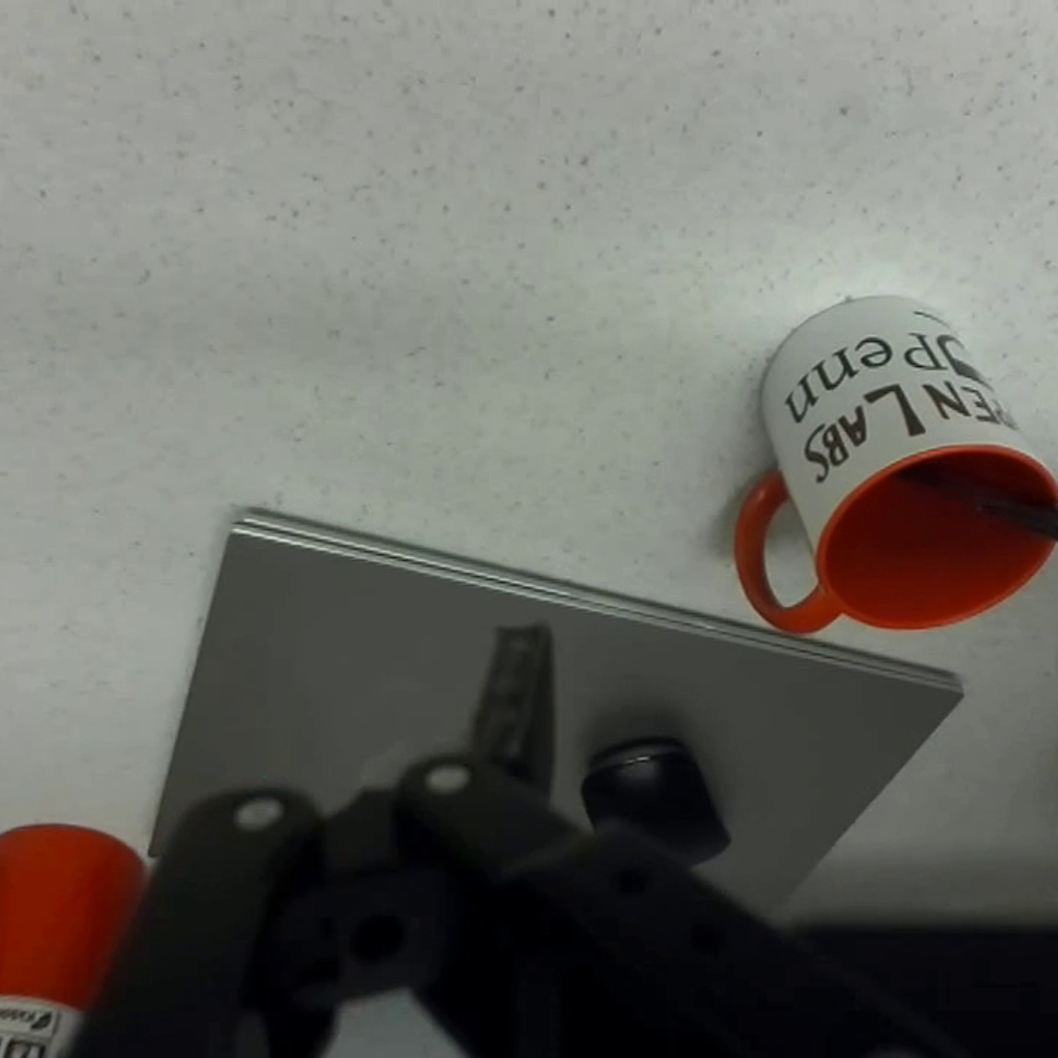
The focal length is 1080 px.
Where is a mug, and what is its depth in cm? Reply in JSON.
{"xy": [891, 428], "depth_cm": 35.4}
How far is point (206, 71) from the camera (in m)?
0.337
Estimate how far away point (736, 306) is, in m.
0.411
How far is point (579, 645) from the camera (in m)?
0.501
